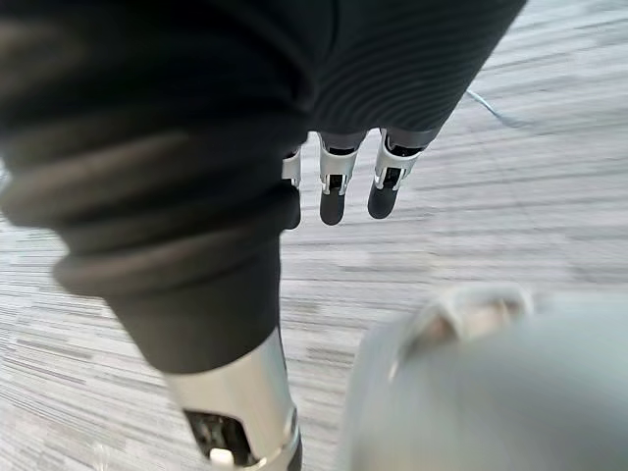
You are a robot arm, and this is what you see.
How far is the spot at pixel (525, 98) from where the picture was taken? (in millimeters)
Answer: 580 millimeters
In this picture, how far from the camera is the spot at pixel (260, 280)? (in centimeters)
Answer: 6.3 centimeters
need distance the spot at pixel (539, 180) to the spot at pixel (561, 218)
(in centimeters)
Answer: 7.9 centimeters
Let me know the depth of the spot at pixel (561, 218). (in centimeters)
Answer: 48.9 centimeters
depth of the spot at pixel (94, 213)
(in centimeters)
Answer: 4.5 centimeters
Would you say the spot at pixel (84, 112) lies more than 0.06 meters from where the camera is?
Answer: no
